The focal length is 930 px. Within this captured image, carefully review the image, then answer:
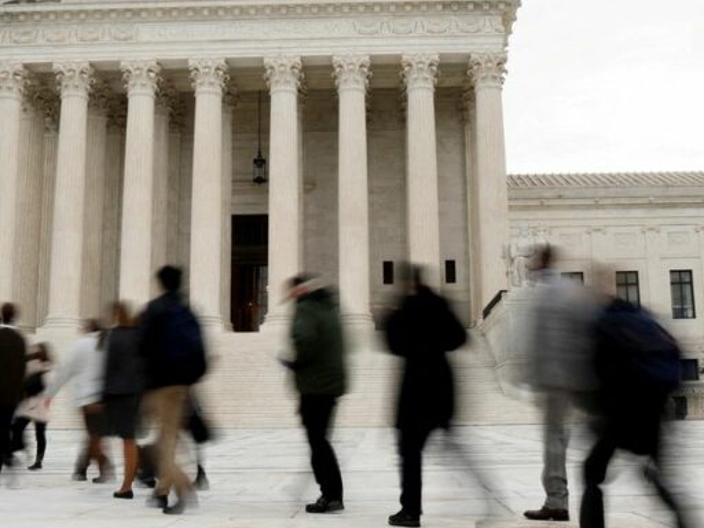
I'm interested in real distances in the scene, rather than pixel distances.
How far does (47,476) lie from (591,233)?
35681 millimetres

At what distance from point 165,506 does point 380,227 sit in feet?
101

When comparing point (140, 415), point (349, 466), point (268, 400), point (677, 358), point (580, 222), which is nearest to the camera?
point (677, 358)

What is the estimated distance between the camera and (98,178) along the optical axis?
35468 mm

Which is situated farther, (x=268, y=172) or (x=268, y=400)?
(x=268, y=172)

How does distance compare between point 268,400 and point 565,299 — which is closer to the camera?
point 565,299

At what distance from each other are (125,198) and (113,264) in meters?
4.68

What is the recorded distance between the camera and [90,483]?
32.8 feet

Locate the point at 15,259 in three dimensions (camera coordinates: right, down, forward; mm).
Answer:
(-11876, -179, 33107)

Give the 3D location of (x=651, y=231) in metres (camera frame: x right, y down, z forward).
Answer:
(14.04, -1.52, 43.22)

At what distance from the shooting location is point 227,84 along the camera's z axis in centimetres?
3426

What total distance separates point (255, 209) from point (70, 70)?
29.7 ft

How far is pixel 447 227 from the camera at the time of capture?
123ft

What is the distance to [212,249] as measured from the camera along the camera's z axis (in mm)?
31884

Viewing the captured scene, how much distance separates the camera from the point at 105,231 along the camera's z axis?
36787mm

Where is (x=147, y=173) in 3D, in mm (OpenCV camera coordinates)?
(-7157, -3167, 32691)

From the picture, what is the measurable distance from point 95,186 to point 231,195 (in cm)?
550

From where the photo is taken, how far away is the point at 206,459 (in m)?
12.8

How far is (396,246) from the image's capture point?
37.6 metres

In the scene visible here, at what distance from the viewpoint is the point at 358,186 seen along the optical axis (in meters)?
32.3

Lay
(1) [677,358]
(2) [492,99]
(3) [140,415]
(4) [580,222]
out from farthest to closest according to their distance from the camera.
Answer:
(4) [580,222]
(2) [492,99]
(3) [140,415]
(1) [677,358]

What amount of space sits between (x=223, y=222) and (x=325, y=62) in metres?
6.89
